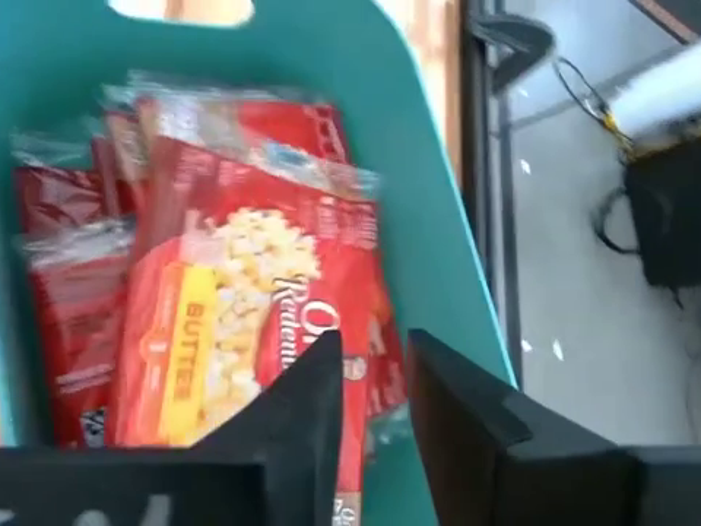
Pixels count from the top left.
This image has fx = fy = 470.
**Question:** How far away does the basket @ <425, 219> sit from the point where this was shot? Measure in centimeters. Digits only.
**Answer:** 22.4

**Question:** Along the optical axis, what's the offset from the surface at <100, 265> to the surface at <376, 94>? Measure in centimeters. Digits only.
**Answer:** 3.6

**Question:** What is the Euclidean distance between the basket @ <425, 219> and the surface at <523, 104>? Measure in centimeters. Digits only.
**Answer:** 186.1

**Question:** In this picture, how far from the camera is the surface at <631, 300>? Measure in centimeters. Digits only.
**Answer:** 190.7

